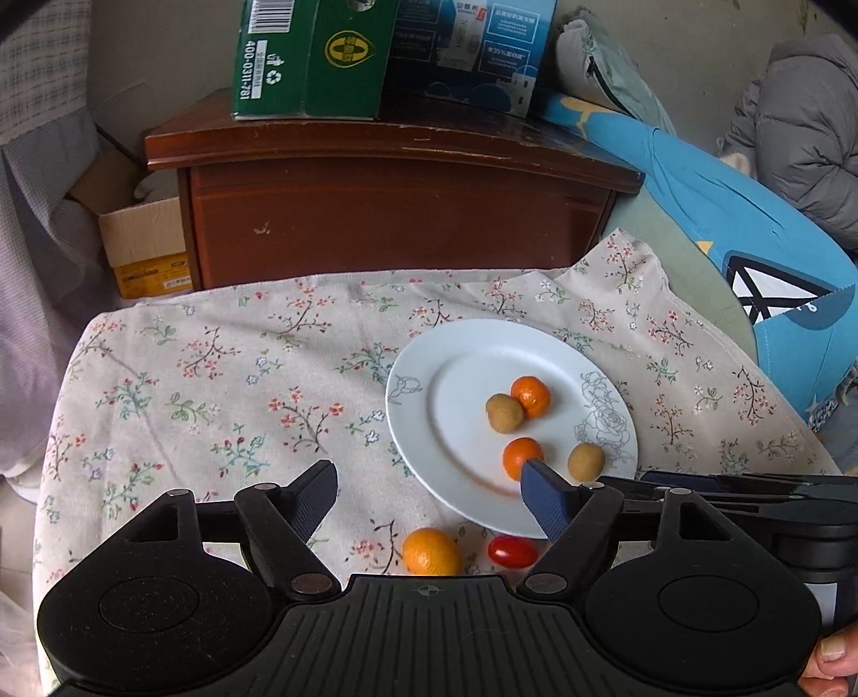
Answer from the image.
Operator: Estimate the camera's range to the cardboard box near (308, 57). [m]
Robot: about 0.209 metres
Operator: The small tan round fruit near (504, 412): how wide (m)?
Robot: about 0.029 metres
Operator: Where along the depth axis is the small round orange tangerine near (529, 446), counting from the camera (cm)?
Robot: about 25.6 centimetres
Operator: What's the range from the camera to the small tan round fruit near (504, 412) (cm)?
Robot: about 27.6 centimetres
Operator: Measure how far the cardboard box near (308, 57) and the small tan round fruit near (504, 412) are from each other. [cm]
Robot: about 29.5 centimetres
